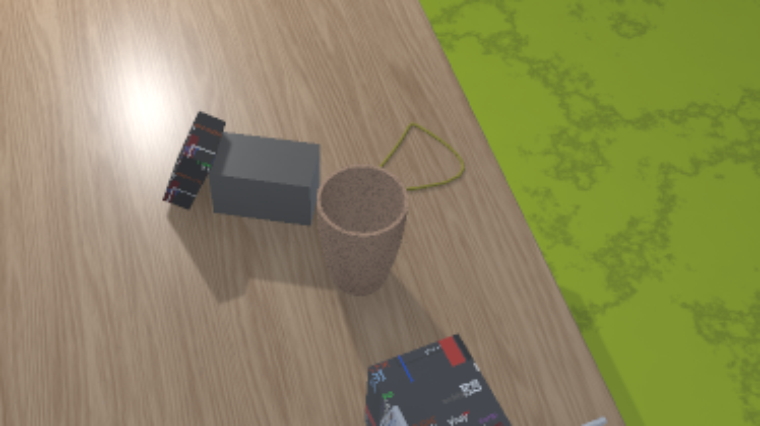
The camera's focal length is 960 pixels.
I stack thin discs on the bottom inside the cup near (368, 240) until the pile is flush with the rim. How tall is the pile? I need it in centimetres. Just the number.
9.7

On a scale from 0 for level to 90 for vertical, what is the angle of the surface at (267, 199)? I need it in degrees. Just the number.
90

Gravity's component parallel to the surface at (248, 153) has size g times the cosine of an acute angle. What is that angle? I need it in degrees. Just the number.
90

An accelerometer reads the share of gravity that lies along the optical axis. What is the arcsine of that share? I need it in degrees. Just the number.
52

